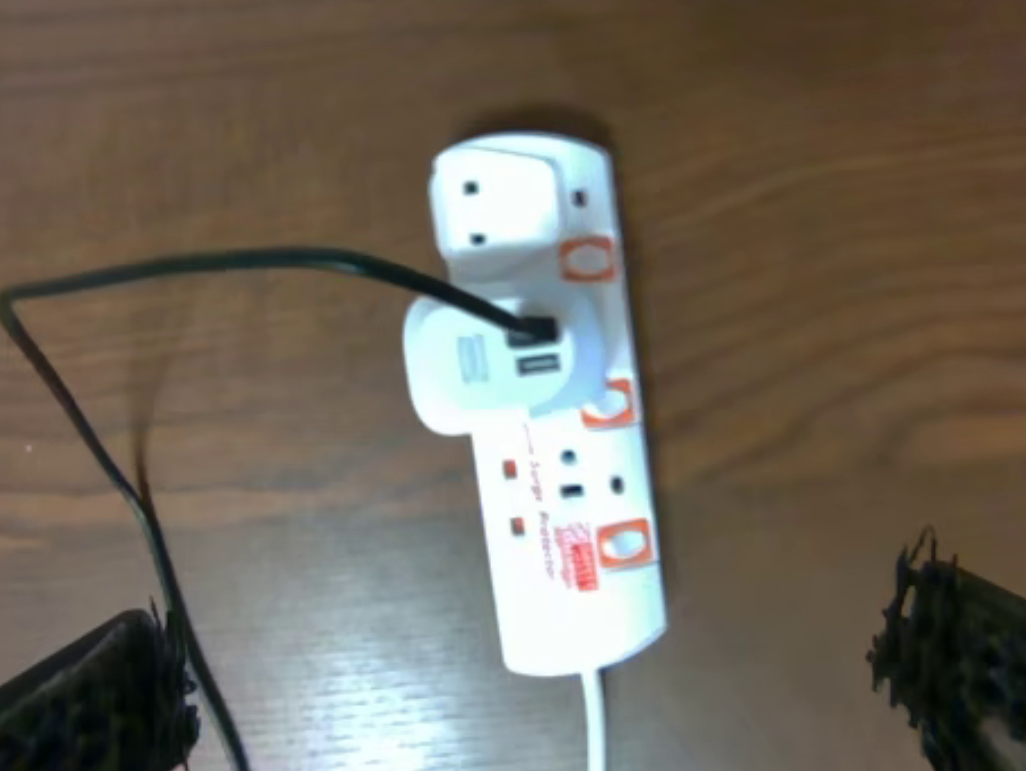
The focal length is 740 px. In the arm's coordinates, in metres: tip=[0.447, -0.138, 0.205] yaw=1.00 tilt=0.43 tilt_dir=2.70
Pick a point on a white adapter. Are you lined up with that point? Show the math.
White adapter: pixel (538, 396)
Where the gripper would land: (538, 468)
Gap right in the picture ~ 0.001 m
Gap up in the picture ~ 0.028 m
Picture right, in the arm's axes = (cos(yaw), sin(yaw)) = (cos(1.00), sin(1.00)) = (0.540, 0.841)
Picture up, in the arm's axes = (-sin(yaw), cos(yaw)) = (-0.841, 0.540)
Move = gap right * picture right + gap up * picture up = 0.001 * (0.540, 0.841) + 0.028 * (-0.841, 0.540) = (-0.023, 0.016) m
Target = tip + move = (0.447, -0.138) + (-0.023, 0.016) = (0.424, -0.122) m
Length of the move = sqrt((-0.023)**2 + 0.016**2) = 0.028 m
Lined up (within 0.02 m)? 0.028 >= 0.02, so no
